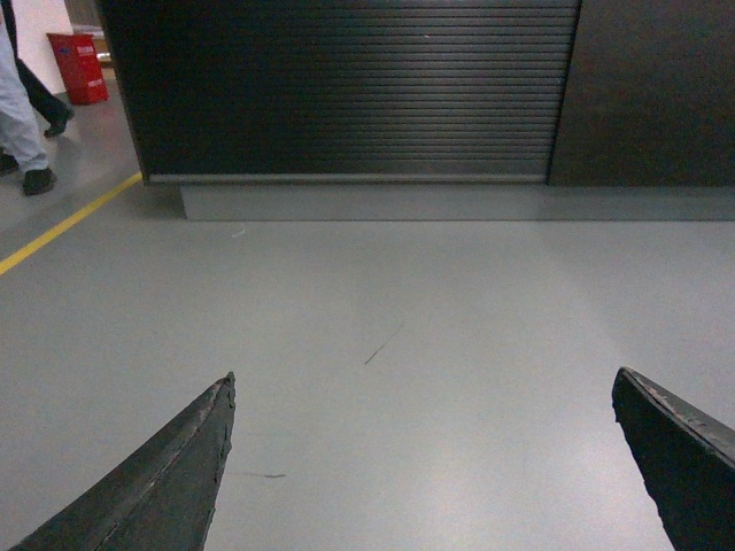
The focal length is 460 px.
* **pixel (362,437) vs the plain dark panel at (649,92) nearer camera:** Pixel (362,437)
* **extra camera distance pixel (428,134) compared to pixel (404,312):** 26 cm
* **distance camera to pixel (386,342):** 108 cm
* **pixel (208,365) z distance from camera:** 101 cm
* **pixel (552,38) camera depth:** 130 cm
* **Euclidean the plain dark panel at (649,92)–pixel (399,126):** 74 cm
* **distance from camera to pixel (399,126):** 143 cm
